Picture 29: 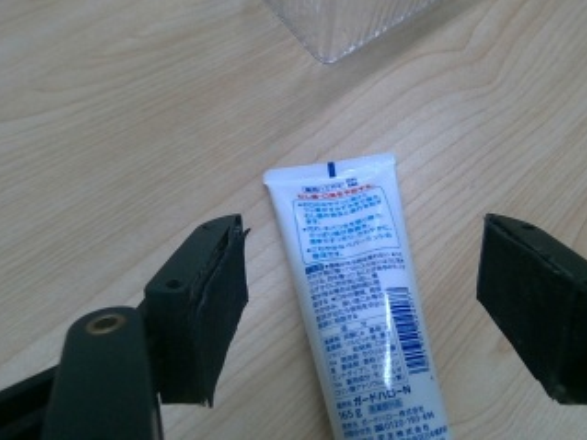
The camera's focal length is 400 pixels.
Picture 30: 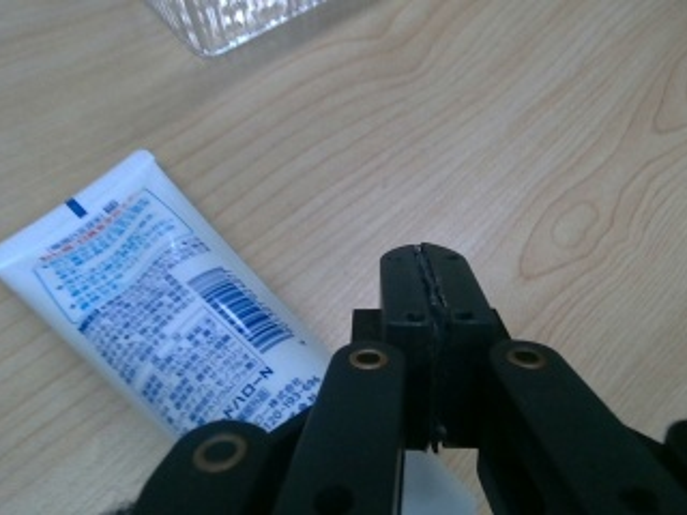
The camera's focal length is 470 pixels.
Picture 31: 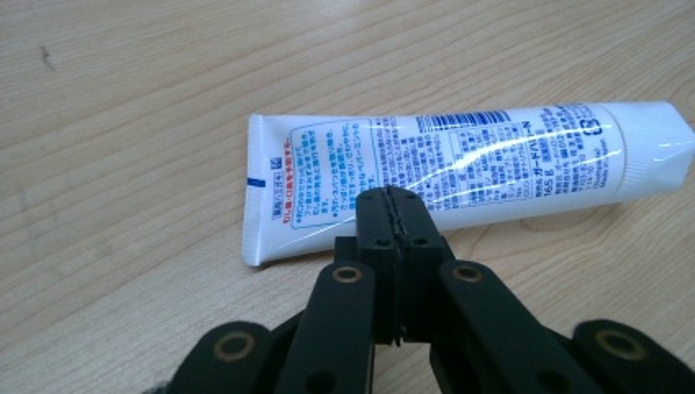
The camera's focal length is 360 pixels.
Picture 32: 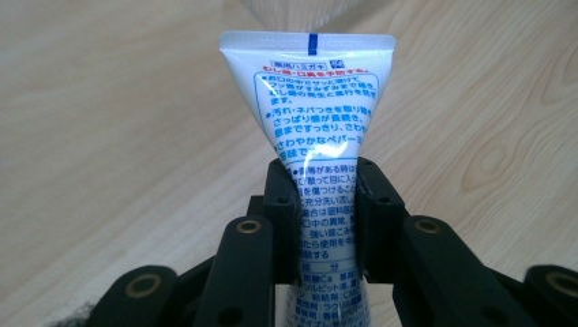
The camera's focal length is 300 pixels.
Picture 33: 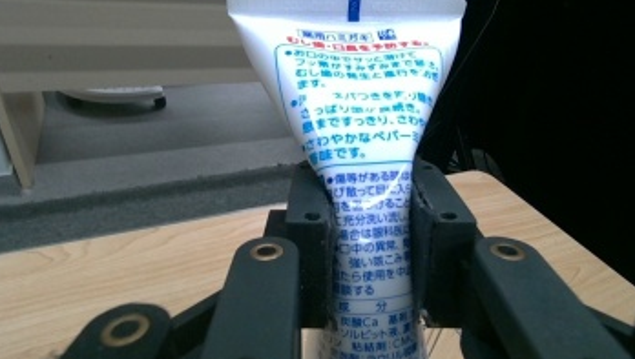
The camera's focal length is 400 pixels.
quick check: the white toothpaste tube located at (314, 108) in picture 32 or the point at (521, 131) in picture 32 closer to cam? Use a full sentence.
Comparing the white toothpaste tube located at (314, 108) in picture 32 and the point at (521, 131) in picture 32, the smaller distance from the camera belongs to the white toothpaste tube located at (314, 108) in picture 32.
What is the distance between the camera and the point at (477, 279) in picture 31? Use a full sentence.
The point at (477, 279) in picture 31 lies at roughly 70 millimetres from the camera.
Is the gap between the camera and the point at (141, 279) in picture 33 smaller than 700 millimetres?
yep
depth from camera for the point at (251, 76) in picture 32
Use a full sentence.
Relative to the camera, the point at (251, 76) in picture 32 sits at a depth of 97 millimetres.
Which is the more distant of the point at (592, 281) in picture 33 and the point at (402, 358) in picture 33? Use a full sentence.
Of the two, the point at (592, 281) in picture 33 and the point at (402, 358) in picture 33, the farther is the point at (592, 281) in picture 33.
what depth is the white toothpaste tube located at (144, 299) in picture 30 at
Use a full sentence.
In camera coordinates, the white toothpaste tube located at (144, 299) in picture 30 has a depth of 129 millimetres.
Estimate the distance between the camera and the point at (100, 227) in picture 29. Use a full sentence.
The image puts the point at (100, 227) in picture 29 at a depth of 184 millimetres.
